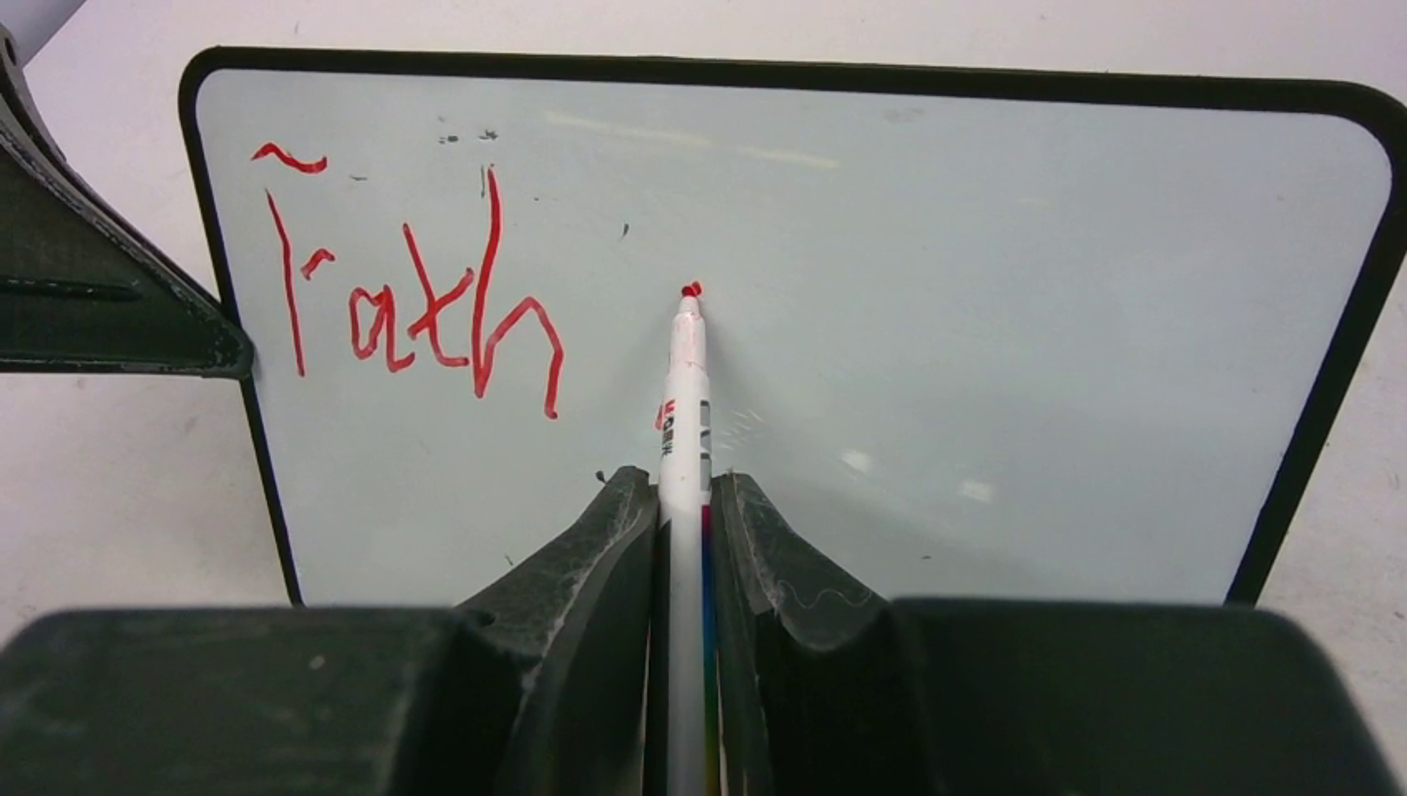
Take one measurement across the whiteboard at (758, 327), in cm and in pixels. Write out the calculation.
True size ~ 29.9 cm
Opposite edges: (244, 327), (1371, 327)
Size in pixels = 1371 - 244 = 1127 px
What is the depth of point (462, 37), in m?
0.468
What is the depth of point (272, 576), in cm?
32.0
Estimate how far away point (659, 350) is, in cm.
19.4
